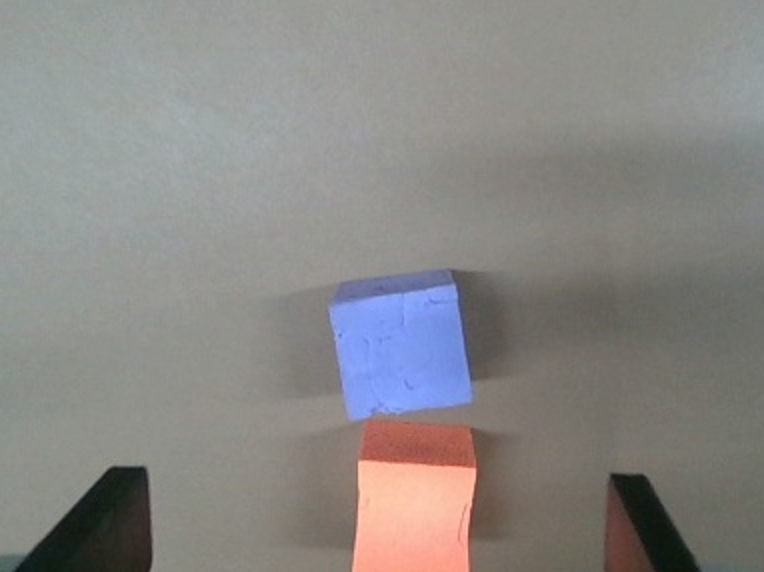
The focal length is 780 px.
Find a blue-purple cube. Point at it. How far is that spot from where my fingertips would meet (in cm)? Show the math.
Where the fingertips would meet: at (379, 517), depth ≈ 16.4 cm
Blue-purple cube: at (397, 325), depth ≈ 37.2 cm
Forward = object depth - fingertip depth = 37.2 - 16.4 = 20.8 cm
Right of the fingertips ≈ -0.5 cm
Down from the fingertips ≈ -1.4 cm
Straight-line distance = √(forward² + right² + down²) = √(20.8² + (-0.5)² + (-1.4)²) = 20.9 cm
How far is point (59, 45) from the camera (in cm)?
41.6
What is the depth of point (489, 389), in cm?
43.8
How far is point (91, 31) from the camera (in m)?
0.416
